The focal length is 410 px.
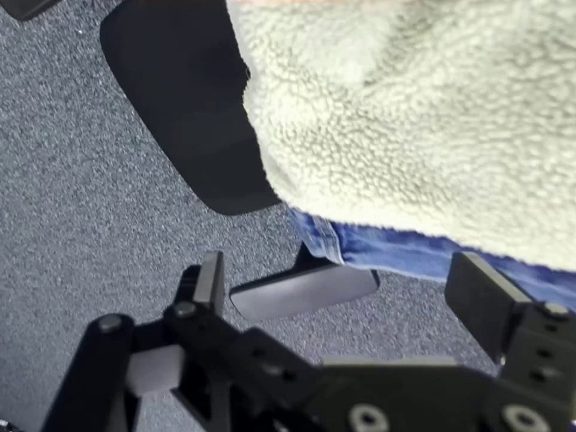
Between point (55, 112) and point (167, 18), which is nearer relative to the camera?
point (167, 18)

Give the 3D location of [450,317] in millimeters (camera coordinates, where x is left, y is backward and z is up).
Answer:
(-602, -1596, -381)

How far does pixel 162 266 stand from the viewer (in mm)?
1655

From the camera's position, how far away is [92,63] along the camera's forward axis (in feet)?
3.992

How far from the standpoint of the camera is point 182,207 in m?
1.475

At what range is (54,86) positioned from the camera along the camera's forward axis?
50.14 inches

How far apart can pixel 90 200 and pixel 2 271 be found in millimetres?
745

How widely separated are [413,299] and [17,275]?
5.726 ft

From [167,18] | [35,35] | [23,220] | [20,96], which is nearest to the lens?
[167,18]

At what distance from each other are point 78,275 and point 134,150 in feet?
2.448

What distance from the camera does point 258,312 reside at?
0.703 metres

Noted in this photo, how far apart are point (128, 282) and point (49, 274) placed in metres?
0.393

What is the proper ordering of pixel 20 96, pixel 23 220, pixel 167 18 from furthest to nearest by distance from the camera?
1. pixel 23 220
2. pixel 20 96
3. pixel 167 18

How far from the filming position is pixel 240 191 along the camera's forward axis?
2.761ft

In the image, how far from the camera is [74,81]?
4.121 feet

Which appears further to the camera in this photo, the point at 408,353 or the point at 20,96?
the point at 408,353

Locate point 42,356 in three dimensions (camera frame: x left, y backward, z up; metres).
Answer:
(1.371, -2.183, -0.787)

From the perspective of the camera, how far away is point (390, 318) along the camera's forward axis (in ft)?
5.407

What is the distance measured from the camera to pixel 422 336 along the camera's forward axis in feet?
5.491

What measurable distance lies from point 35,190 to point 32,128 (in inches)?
10.87

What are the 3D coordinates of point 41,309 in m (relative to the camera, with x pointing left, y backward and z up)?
(1.224, -1.944, -0.468)

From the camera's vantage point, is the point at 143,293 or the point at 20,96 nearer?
the point at 20,96

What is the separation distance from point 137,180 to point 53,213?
17.39 inches
